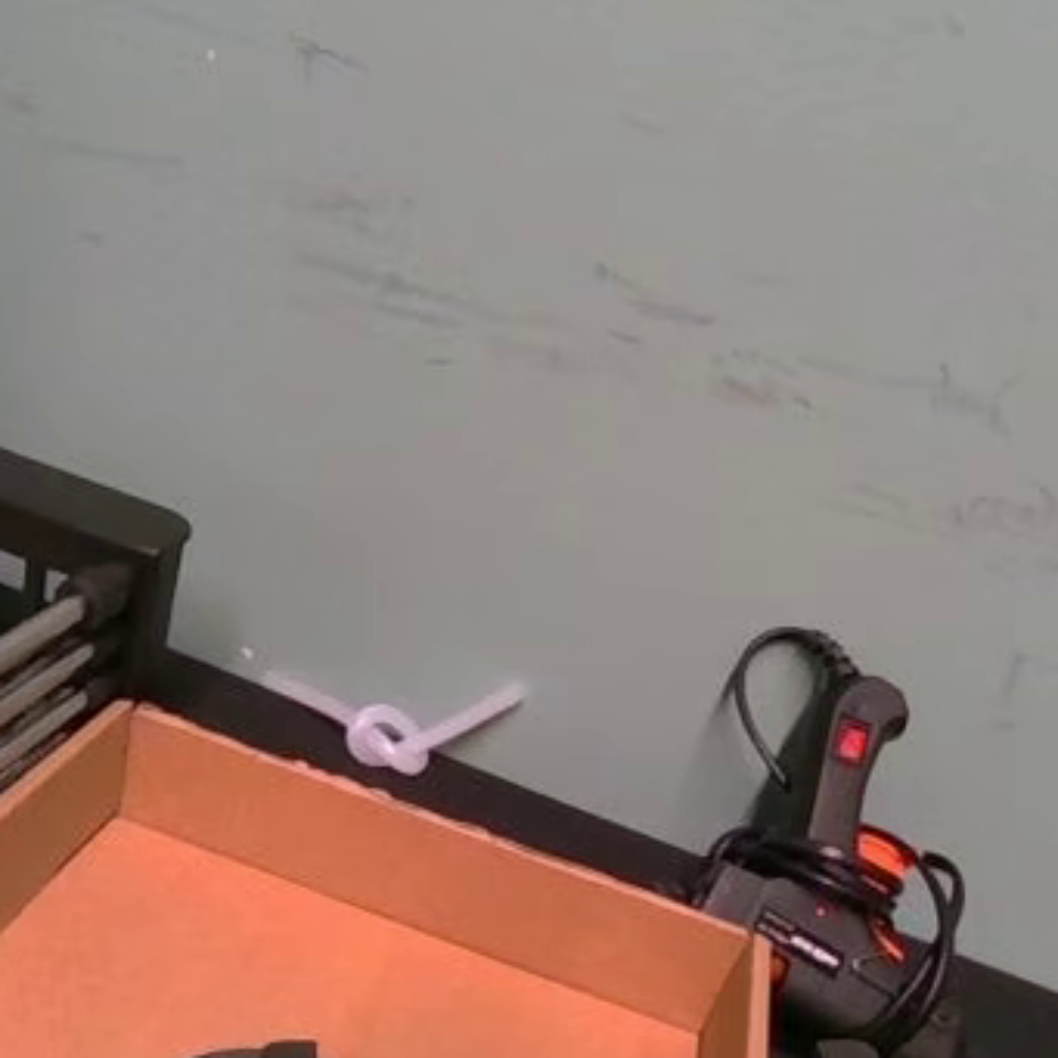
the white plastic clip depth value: 43.8 centimeters.
